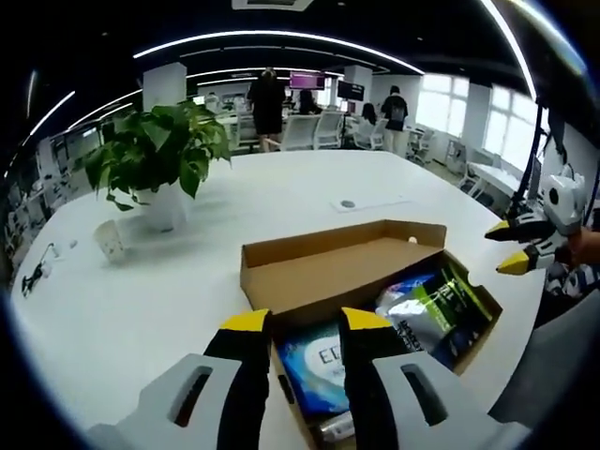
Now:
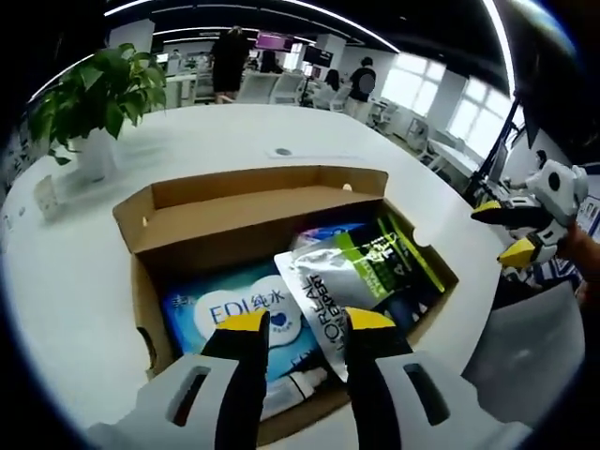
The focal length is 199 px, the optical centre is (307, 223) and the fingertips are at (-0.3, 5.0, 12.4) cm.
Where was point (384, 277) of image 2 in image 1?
[448, 315]
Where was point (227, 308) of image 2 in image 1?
[332, 351]
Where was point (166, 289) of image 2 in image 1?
[281, 339]
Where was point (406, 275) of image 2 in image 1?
[463, 311]
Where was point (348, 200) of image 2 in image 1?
[418, 255]
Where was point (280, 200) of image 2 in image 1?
[360, 256]
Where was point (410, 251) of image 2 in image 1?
[466, 292]
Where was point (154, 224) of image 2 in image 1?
[259, 285]
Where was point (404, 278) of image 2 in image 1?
[462, 314]
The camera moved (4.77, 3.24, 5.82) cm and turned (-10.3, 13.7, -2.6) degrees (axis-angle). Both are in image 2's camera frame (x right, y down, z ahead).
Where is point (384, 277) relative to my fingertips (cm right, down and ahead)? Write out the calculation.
Match in image 1: (448, 315)
Lens distortion: too large to triangulate
Estimated depth ≈ 17.6 cm
Right of the camera ≈ 7.5 cm
Down from the camera ≈ 5.2 cm
From the fingertips = (right, down, depth) - fingertips = (7.5, 5.2, 17.6) - (-0.3, 5.0, 12.4) = (7.8, 0.2, 5.2) cm
Between the fingers? no
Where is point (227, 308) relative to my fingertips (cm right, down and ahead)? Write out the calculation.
Match in image 1: (332, 351)
Lens distortion: too large to triangulate
Estimated depth ≈ 16.0 cm
Right of the camera ≈ -7.4 cm
Down from the camera ≈ 7.9 cm
From the fingertips = (right, down, depth) - fingertips = (-7.4, 7.9, 16.0) - (-0.3, 5.0, 12.4) = (-7.1, 2.9, 3.6) cm
Between the fingers? no
